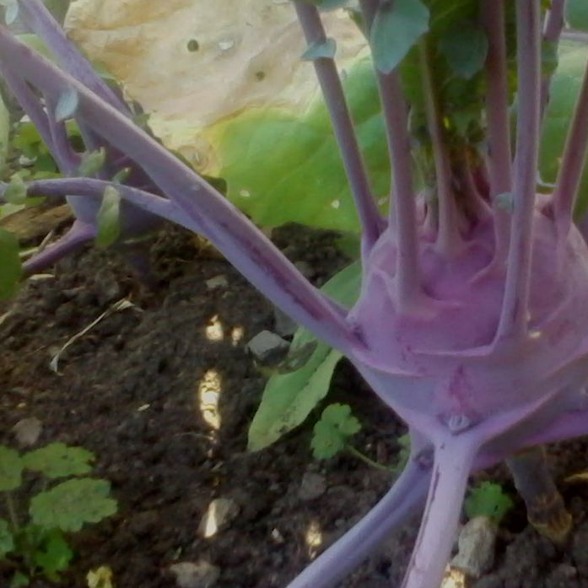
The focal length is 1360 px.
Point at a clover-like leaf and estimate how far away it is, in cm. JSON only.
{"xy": [72, 504], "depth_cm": 49.0}
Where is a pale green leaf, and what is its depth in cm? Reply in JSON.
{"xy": [396, 30], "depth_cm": 30.2}
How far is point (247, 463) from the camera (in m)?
0.520
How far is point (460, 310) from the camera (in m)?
0.377
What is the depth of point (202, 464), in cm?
52.4
